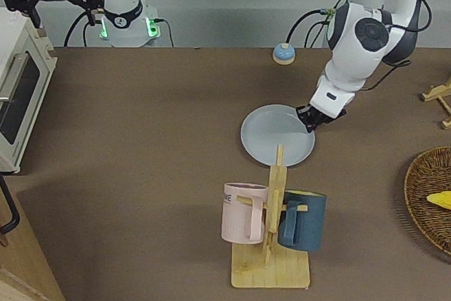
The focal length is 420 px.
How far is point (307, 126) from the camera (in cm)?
105.5
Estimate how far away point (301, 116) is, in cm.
98.3
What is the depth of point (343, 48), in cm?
80.9
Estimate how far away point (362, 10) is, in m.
0.847
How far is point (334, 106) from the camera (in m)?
0.865
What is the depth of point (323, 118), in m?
1.011
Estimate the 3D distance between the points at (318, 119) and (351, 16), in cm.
26.7
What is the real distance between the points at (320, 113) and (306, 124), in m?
0.055
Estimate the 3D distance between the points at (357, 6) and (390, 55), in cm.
12.3
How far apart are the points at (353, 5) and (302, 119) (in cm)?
28.2
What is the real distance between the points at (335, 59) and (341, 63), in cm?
2.1
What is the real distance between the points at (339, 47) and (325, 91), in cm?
9.8
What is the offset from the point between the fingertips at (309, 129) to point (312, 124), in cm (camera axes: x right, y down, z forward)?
0.2, -1.2, -4.7
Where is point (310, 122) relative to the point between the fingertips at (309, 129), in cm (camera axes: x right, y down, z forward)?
-0.3, -1.7, -4.7
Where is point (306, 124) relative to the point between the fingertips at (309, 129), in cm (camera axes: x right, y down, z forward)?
-1.5, -1.4, -6.0
